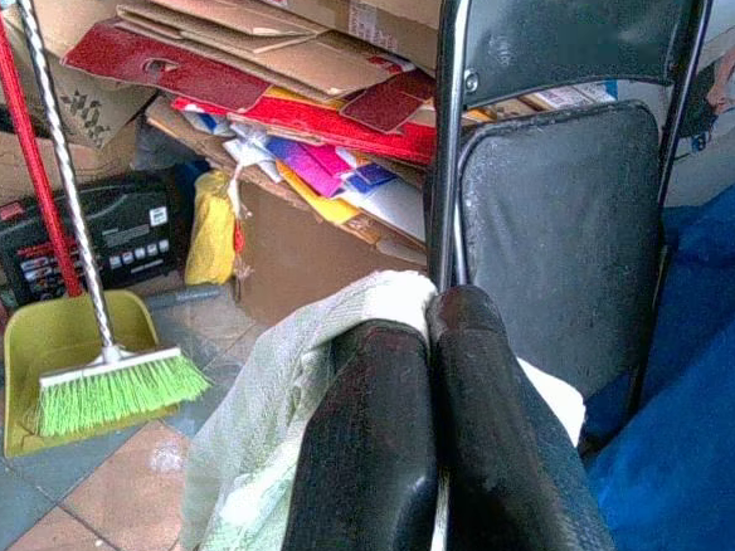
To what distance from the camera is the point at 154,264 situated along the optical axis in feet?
3.509

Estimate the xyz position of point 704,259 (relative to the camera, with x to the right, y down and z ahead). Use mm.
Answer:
(474, -22, 706)

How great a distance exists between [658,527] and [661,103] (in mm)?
556

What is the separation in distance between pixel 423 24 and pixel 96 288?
0.635 metres

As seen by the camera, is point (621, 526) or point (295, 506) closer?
point (295, 506)

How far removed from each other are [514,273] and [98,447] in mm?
738

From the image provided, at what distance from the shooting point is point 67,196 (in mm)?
786

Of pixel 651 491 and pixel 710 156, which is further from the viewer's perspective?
pixel 710 156

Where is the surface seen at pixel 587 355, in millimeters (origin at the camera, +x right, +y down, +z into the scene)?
(273, 99, 626)

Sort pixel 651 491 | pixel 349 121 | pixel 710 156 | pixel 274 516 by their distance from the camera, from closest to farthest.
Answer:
pixel 274 516 → pixel 349 121 → pixel 651 491 → pixel 710 156

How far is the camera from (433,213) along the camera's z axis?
43.7cm

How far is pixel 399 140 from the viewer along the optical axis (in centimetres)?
53.9

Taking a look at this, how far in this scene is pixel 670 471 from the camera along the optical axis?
65.9 cm

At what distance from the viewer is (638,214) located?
644mm

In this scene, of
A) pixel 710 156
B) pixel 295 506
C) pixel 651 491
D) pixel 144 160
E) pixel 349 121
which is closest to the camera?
pixel 295 506

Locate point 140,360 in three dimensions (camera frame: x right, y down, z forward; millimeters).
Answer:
(-383, 143, 865)

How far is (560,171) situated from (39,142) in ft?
2.784

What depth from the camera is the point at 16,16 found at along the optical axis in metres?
0.738

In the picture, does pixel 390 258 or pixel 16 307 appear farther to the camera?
pixel 16 307

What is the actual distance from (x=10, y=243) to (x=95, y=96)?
11.45 inches

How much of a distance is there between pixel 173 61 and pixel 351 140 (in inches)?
10.04

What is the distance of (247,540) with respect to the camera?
0.080m

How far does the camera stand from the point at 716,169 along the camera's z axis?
2.690 ft
